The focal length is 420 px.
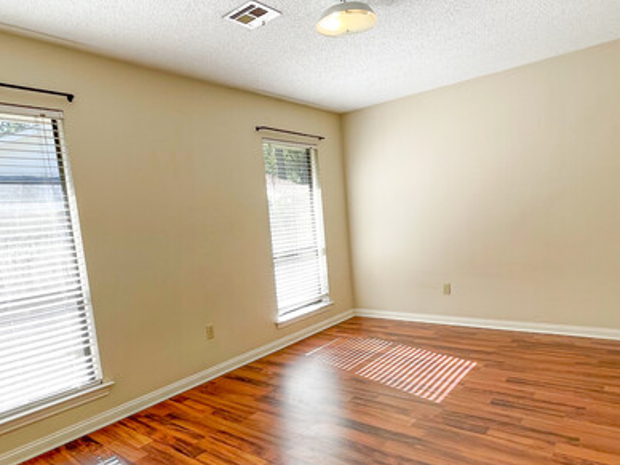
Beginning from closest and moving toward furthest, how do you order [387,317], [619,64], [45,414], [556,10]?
[45,414]
[556,10]
[619,64]
[387,317]

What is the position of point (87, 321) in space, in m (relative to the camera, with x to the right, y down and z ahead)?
(-1.48, 0.60, 2.63)

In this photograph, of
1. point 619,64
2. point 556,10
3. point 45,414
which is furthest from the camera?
point 619,64

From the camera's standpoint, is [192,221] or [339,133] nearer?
[192,221]

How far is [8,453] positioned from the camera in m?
2.17

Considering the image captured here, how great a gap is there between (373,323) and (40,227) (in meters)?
3.53

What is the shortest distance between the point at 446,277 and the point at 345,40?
2.67 m

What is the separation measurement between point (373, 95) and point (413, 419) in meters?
3.26

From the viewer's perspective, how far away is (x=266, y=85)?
3.88 metres

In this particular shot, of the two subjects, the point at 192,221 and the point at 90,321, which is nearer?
the point at 90,321

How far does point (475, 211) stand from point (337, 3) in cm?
264

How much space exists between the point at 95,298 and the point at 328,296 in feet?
9.22

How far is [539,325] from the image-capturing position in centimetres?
408

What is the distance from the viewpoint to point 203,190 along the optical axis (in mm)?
3485

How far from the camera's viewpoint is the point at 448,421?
2456 mm

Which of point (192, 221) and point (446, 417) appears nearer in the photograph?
point (446, 417)

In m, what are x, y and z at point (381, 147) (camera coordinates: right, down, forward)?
(0.78, -0.93, 4.98)

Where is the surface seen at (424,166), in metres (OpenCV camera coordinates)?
(1.20, -0.66, 4.68)

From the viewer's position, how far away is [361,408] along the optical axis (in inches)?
106

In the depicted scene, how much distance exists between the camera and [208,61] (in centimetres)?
318

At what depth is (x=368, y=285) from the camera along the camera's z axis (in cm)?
521

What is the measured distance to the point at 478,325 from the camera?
4.41 meters

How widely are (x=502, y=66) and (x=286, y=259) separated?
263cm
